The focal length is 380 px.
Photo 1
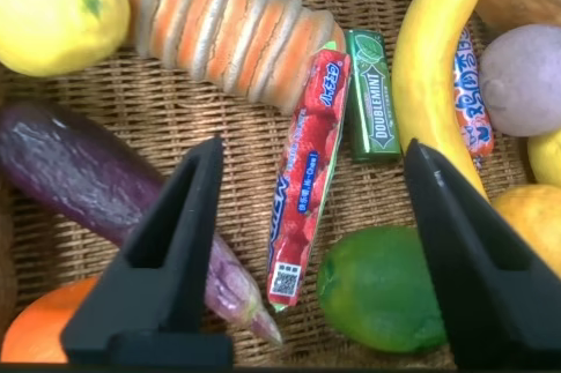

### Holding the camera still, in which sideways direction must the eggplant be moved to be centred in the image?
right

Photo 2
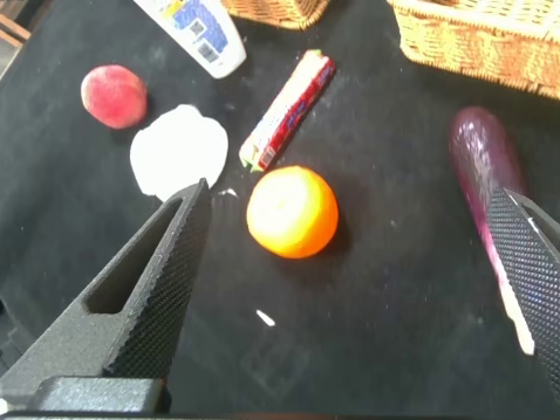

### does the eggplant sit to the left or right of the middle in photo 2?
right

